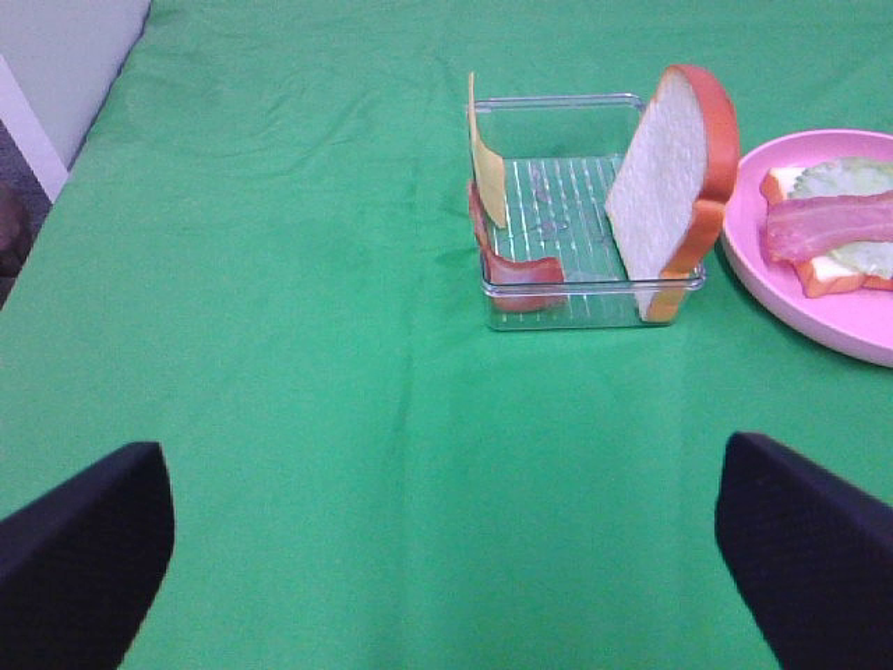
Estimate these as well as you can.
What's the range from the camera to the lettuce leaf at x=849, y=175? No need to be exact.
approximately 492 mm
